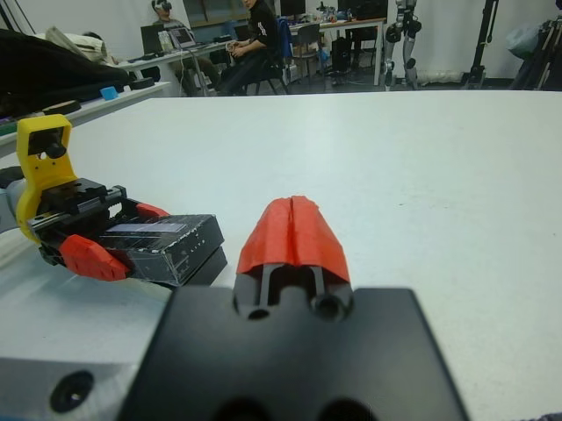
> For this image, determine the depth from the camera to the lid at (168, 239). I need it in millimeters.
174 millimeters
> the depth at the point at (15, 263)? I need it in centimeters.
25.6 centimeters
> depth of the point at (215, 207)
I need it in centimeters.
29.3 centimeters
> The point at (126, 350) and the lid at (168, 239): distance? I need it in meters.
0.075 meters
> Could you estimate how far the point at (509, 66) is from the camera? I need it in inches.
82.4 inches
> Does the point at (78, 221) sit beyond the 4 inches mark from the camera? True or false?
true
